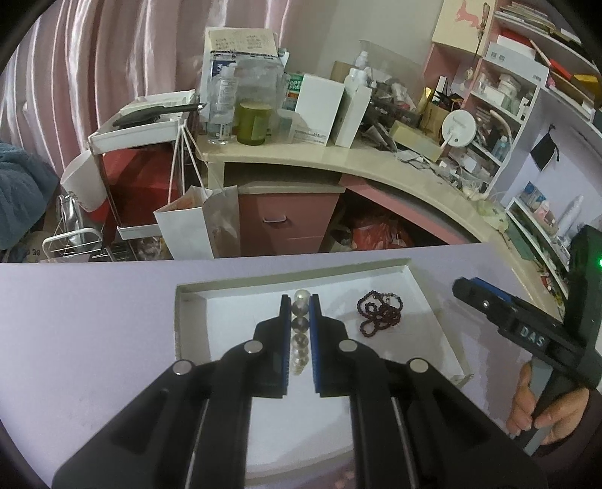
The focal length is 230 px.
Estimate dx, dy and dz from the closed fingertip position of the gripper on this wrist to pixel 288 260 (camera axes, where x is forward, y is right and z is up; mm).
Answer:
(157, -15, 17)

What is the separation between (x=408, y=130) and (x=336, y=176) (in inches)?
14.39

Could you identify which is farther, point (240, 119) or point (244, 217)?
point (244, 217)

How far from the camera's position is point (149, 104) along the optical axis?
423mm

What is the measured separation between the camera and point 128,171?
41.9 cm

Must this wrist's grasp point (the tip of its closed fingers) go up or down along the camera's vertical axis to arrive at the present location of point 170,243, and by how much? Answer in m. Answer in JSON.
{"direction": "up", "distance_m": 0.041}

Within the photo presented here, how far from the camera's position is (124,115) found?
0.38 meters

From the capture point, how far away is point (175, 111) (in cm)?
37.2

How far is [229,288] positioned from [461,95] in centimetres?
117.9

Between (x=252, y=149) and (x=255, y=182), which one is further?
(x=255, y=182)

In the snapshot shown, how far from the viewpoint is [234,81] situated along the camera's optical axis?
38.4cm

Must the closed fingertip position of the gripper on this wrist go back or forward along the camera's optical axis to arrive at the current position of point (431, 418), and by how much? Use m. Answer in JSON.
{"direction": "back", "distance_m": 0.091}

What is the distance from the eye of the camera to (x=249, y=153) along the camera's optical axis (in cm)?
48.2

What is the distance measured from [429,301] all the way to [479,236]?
430 millimetres

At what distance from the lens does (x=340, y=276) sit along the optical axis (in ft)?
0.90

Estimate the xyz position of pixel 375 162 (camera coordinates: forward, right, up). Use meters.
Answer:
(0.628, 0.223, 0.247)

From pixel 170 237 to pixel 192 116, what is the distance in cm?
29.6

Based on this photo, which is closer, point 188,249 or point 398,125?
point 188,249

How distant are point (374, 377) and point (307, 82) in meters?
0.61

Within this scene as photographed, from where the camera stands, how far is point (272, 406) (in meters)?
0.17

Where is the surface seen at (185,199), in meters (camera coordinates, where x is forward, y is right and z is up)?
(0.462, -0.256, 0.104)

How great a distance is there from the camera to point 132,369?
0.15 meters

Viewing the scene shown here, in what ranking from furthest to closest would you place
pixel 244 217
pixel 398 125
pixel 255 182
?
1. pixel 398 125
2. pixel 244 217
3. pixel 255 182

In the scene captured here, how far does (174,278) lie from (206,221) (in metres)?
0.25

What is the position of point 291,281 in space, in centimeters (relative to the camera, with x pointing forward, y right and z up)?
(25.2, -0.9, -3.9)

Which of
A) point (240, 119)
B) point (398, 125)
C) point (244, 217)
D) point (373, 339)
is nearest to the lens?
point (373, 339)

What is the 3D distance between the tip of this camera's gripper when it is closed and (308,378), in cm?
11.1
